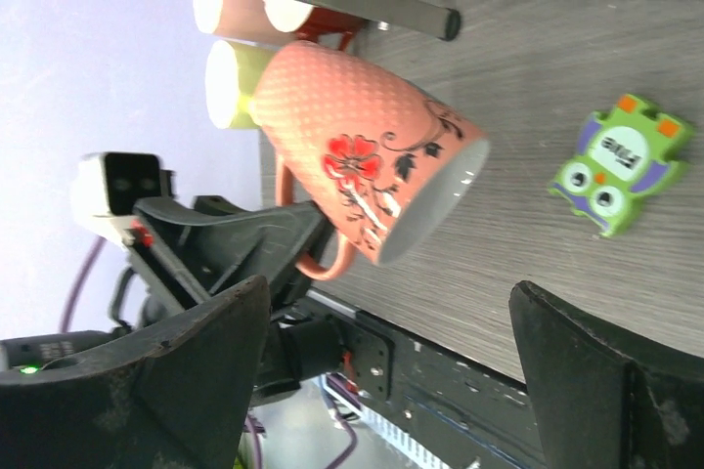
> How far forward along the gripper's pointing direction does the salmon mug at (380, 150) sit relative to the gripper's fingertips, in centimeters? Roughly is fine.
5 cm.
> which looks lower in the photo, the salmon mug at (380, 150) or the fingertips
The fingertips.
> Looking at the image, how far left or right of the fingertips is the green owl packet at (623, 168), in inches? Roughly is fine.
Right 5 in.
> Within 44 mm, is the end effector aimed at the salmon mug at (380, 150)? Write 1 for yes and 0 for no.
1
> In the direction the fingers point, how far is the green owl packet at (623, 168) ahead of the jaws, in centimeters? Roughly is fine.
9 cm.
